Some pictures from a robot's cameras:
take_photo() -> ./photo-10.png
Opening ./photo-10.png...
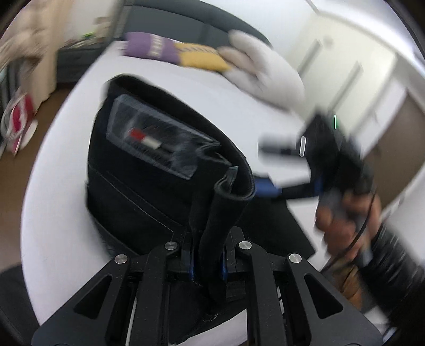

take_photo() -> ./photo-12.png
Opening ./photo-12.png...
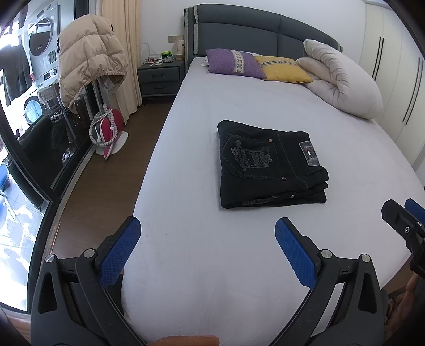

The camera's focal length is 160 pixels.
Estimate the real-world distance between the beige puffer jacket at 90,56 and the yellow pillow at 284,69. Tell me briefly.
About 1.192 metres, straight-line.
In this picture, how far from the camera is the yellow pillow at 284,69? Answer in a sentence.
The depth is 0.865 metres.
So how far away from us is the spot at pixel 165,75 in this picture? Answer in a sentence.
It's roughly 1.272 metres from the lens.
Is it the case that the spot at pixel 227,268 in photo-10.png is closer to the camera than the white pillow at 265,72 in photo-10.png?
yes
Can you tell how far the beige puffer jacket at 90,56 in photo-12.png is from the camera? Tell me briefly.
Estimated at 0.537 metres.
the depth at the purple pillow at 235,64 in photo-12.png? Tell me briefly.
Maybe 0.828 metres.
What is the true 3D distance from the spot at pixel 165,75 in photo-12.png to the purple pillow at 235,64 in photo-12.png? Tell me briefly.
0.751 metres or so.
